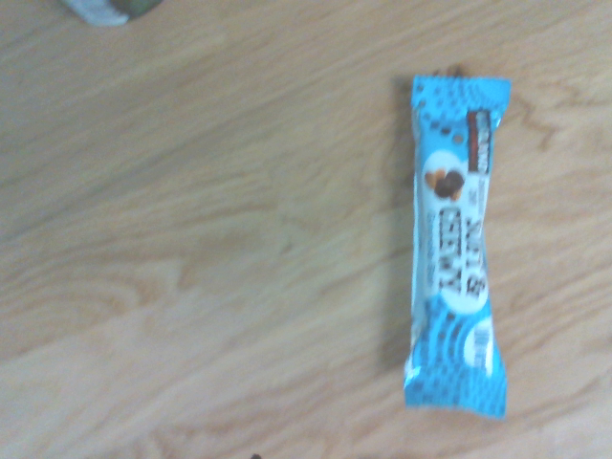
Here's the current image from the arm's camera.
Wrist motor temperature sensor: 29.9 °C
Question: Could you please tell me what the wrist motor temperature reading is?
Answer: The wrist motor temperature is 29.9 °C.

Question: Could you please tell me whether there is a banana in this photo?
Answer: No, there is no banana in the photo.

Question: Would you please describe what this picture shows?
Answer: A snack bar in a light blue wrapper labelled "Soft & Chewy" lies on a light wood-grain surface, with part of another object just visible at the top left edge.

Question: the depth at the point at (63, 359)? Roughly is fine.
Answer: roughly 27 cm

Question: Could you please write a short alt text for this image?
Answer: A blue-wrapped snack bar lying on a wood-grain surface.

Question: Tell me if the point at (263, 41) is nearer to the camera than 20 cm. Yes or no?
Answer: no

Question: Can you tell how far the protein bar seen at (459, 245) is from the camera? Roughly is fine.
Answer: roughly 25 cm

